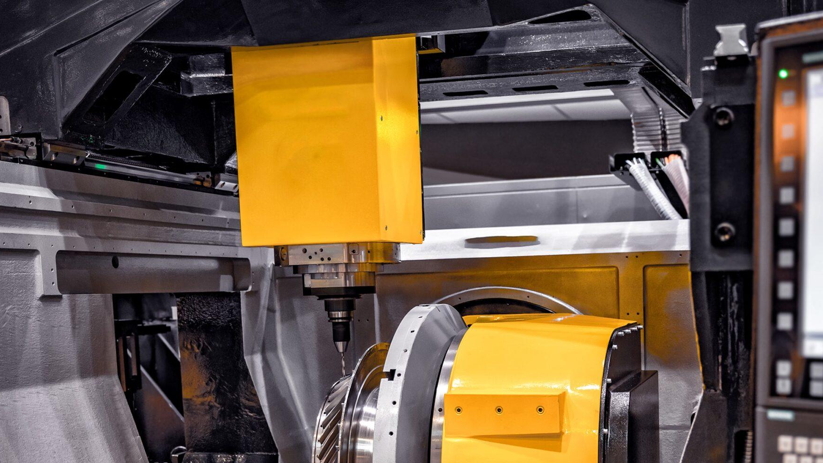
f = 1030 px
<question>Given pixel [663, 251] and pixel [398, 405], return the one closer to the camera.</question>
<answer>pixel [398, 405]</answer>
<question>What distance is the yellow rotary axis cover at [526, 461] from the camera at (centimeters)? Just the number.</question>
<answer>243</answer>
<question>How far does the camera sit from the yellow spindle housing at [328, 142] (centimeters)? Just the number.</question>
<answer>254</answer>
